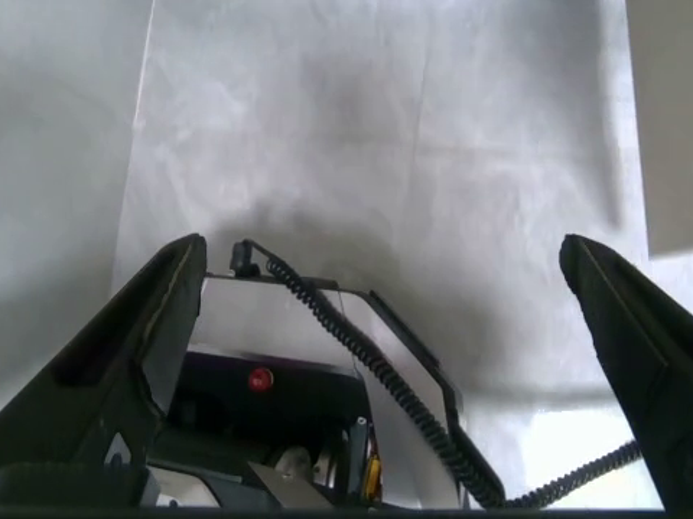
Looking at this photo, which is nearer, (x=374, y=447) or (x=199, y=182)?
(x=374, y=447)

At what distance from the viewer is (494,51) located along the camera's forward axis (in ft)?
2.388

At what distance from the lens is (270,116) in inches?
32.86

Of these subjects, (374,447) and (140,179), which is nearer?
(374,447)

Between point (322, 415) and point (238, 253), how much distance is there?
0.756 feet

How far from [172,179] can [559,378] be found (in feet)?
2.422

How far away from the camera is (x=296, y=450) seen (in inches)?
20.88

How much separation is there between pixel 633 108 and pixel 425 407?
1.710 feet

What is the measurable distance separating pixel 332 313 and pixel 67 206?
55.0 centimetres

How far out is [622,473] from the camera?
2.094 feet

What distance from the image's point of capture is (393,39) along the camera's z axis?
775 mm

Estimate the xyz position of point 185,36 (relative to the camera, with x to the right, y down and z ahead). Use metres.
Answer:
(-0.302, -0.419, 0.886)

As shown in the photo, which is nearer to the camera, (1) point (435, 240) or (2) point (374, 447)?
(2) point (374, 447)

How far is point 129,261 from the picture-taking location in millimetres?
903

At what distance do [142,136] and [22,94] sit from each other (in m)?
0.226

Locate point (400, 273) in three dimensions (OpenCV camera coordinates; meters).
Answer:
(0.087, 0.022, 0.755)

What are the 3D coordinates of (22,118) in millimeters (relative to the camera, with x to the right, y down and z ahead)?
(-483, -210, 705)

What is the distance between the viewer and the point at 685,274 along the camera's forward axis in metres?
0.632

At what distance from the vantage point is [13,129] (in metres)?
0.696

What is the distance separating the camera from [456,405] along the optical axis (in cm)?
52.9

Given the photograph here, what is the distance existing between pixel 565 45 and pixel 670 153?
13.24 inches
